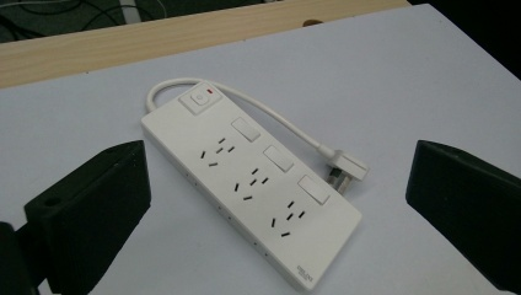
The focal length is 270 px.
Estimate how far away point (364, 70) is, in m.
0.379
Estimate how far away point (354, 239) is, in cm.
25.4
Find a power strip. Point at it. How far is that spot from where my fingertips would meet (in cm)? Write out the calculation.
Where the fingertips would meet: pixel (283, 165), depth ≈ 11.4 cm
Power strip: pixel (295, 219), depth ≈ 23.0 cm
Ahead = object depth - fingertip depth = 23.0 - 11.4 = 11.6 cm
Right of the fingertips ≈ 2.0 cm
Down from the fingertips ≈ 5.4 cm
Distance = sqrt(ahead^2 + right^2 + down^2) = sqrt(11.6^2 + 2.0^2 + 5.4^2) = 13.0 cm
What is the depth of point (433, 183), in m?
0.083
